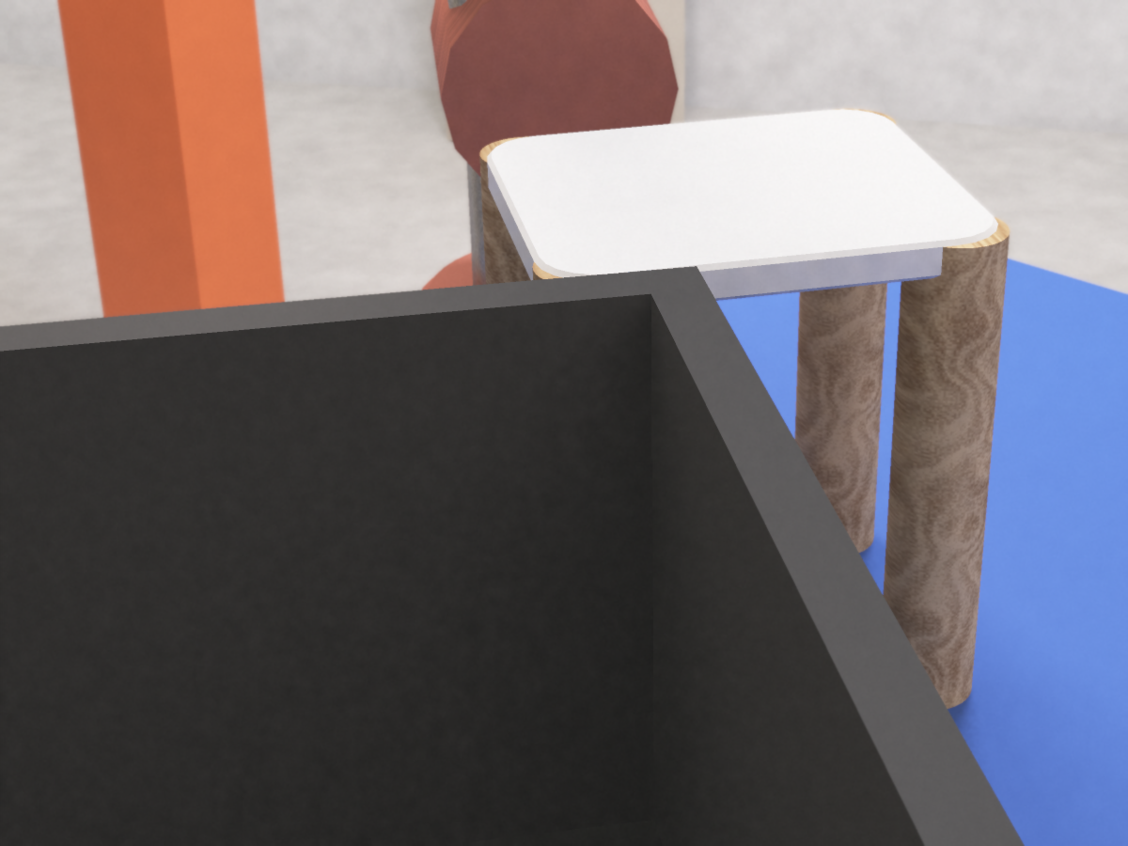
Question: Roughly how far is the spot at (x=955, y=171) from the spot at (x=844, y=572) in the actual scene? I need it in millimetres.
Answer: 2744

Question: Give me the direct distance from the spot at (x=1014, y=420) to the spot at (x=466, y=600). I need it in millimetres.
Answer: 242

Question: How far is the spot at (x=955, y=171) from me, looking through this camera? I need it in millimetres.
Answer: 2925

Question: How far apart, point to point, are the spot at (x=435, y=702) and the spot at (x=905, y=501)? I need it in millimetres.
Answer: 111

